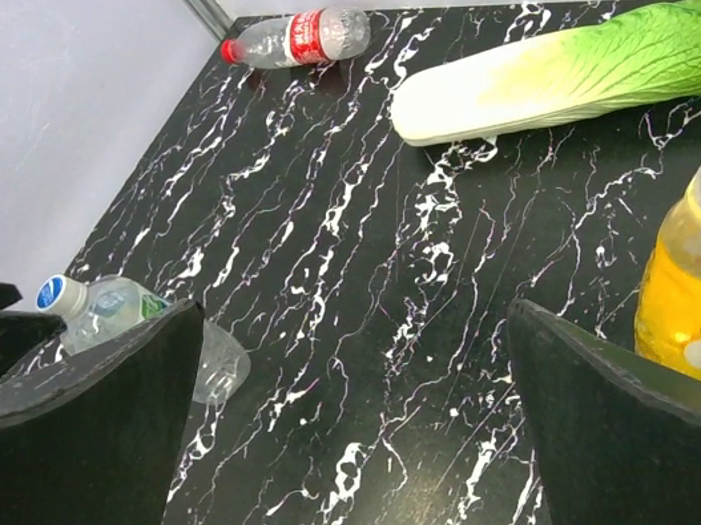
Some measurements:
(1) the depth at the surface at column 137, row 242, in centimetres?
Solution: 69.7 cm or so.
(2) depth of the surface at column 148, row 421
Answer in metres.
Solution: Roughly 0.113 m.
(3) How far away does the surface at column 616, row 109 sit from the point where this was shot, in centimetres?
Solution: It's about 43.6 cm away.
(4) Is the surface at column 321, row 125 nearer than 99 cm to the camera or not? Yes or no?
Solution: Yes
